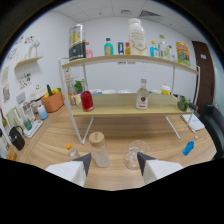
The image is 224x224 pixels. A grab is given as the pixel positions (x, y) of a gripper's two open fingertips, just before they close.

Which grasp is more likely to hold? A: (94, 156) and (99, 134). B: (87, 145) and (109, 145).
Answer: A

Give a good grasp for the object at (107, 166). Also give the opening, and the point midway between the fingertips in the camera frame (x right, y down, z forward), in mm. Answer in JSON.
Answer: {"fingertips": [[87, 147], [109, 142]], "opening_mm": 60, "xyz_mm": [-36, 87, 220]}

